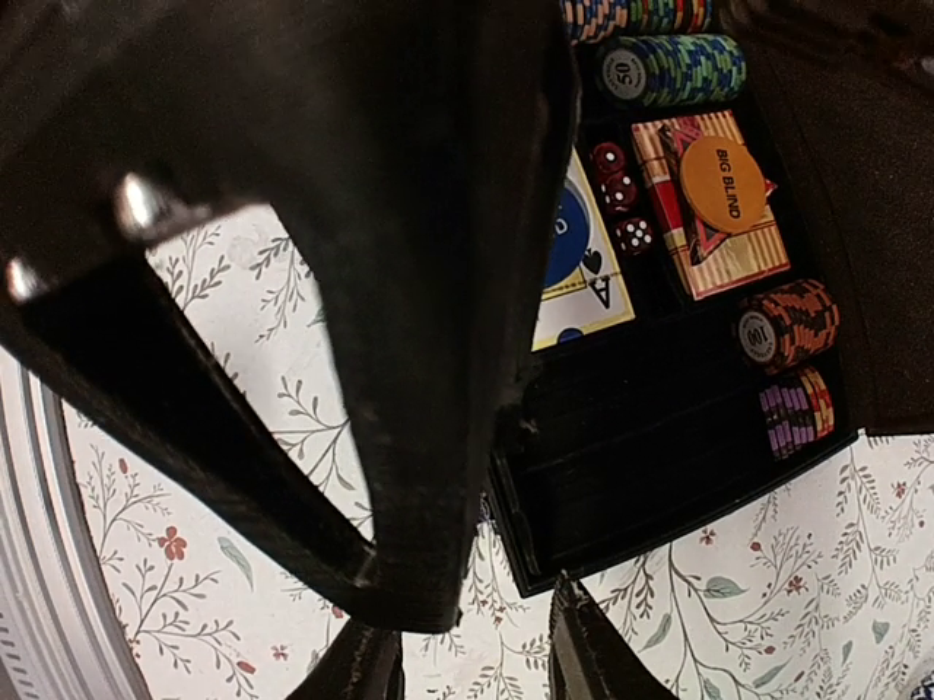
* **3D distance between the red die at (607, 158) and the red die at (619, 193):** 1.8 cm
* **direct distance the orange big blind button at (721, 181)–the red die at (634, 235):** 5.1 cm
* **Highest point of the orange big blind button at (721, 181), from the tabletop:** 4.1 cm
